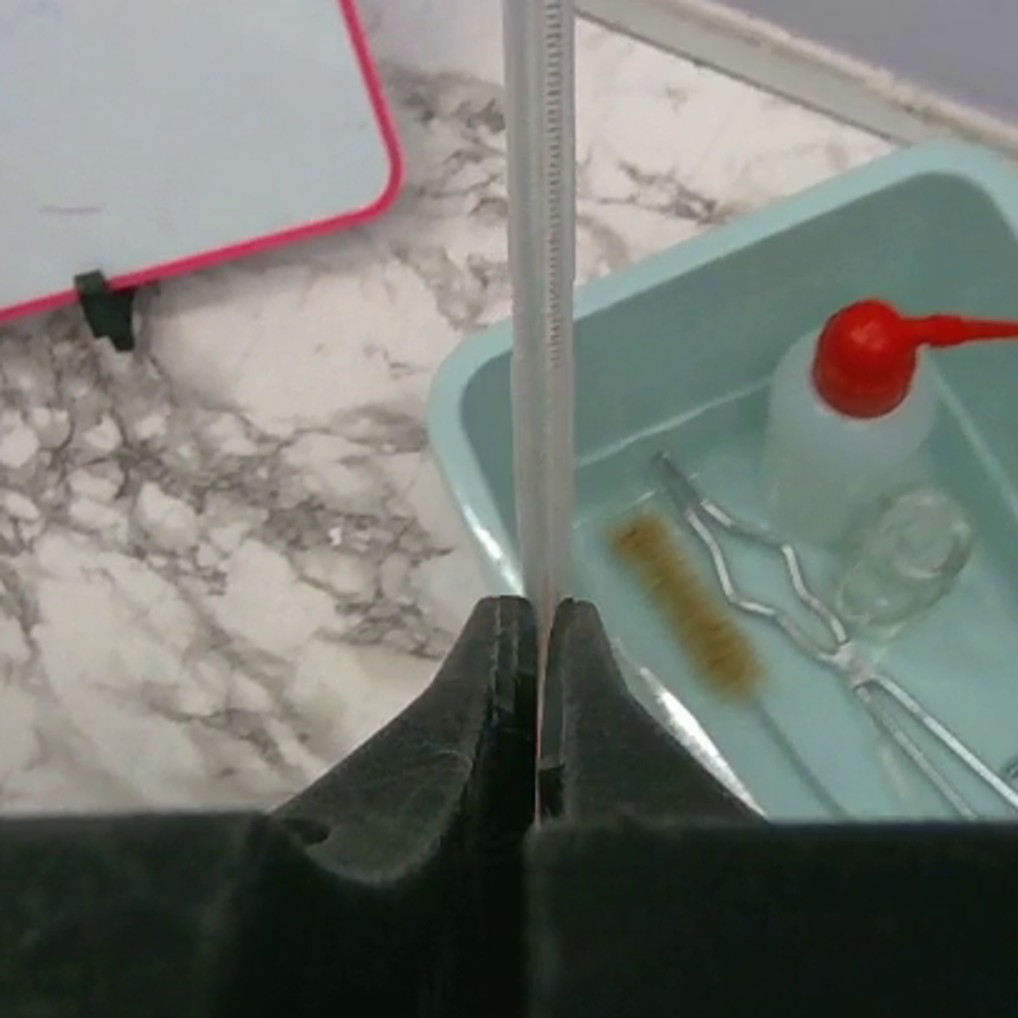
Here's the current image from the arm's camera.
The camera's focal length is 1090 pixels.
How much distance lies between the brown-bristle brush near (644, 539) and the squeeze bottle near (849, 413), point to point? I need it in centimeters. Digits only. 13.1
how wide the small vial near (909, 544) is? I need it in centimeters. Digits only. 3.9
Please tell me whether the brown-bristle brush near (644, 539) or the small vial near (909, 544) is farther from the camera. brown-bristle brush
